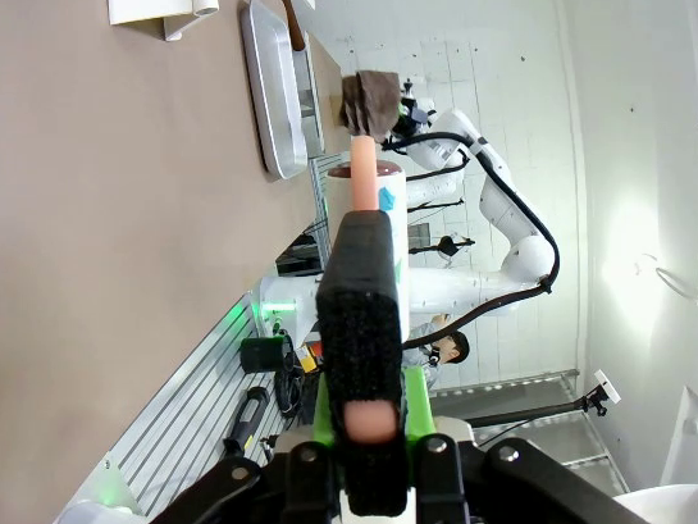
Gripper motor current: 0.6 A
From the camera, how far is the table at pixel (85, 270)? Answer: The table at pixel (85, 270) sits about 33 centimetres away.
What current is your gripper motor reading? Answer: My gripper motor current reads 0.6 A.
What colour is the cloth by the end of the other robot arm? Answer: Brown
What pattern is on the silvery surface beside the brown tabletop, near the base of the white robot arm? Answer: Parallel straight grooves
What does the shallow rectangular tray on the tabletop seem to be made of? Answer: Shiny metal
